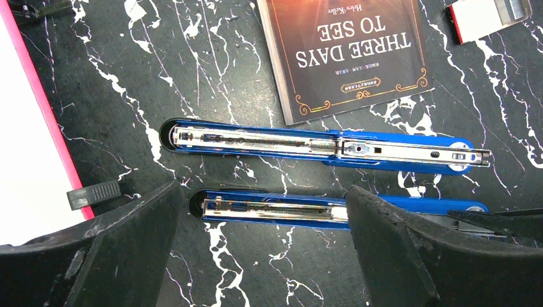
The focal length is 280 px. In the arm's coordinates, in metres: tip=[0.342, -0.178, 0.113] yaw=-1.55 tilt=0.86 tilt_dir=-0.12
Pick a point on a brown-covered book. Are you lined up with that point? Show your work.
Brown-covered book: at (346, 44)
Going straight down, the gripper lands at: (246, 173)
Gap right in the picture: about 0.084 m
Gap up in the picture: about 0.112 m
Picture right, in the arm's axes = (cos(yaw), sin(yaw)) = (cos(-1.55), sin(-1.55)) = (0.021, -1.000)
Picture up, in the arm's axes = (-sin(yaw), cos(yaw)) = (1.000, 0.021)
Move = gap right * picture right + gap up * picture up = 0.084 * (0.021, -1.000) + 0.112 * (1.000, 0.021) = (0.114, -0.082) m
Goal = tip + move = (0.342, -0.178) + (0.114, -0.082) = (0.456, -0.260) m
Length of the move = sqrt(0.114^2 + (-0.082)^2) = 0.140 m
Lined up (within 0.02 m)? 0.140 >= 0.02, so no
